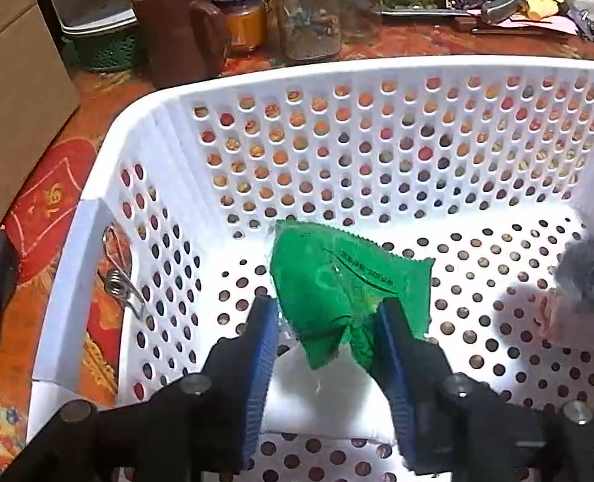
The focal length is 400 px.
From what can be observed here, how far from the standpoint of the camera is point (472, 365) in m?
0.202

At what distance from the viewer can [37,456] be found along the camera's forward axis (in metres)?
0.057

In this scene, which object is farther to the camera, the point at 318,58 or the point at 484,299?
the point at 318,58

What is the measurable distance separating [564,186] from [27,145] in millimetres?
476

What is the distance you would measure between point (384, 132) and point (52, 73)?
0.364 metres

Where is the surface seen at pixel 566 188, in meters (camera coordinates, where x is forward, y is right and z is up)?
(0.238, 0.189, 0.034)

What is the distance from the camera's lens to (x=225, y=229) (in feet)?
0.818

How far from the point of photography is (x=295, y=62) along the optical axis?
410mm

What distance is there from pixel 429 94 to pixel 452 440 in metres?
0.169

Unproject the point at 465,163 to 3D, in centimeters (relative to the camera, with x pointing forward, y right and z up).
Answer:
(22.3, 10.0, 4.5)

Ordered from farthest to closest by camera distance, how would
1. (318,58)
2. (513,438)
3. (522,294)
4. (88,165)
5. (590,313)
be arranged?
(318,58) > (88,165) > (522,294) > (590,313) > (513,438)

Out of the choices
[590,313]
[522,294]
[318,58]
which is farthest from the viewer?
[318,58]

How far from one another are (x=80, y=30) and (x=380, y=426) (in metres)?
0.515

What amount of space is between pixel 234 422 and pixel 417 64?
172mm

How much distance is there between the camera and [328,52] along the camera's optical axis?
0.401m

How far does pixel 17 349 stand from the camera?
0.242 metres

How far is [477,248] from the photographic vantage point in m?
0.241

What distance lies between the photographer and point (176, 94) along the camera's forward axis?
0.588 feet

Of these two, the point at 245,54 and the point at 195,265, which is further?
the point at 245,54

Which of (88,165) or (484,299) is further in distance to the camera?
(88,165)

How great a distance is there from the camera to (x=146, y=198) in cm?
18.1

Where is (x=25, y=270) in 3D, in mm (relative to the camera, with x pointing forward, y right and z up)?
(283, -227, -30)

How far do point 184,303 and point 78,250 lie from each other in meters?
0.094
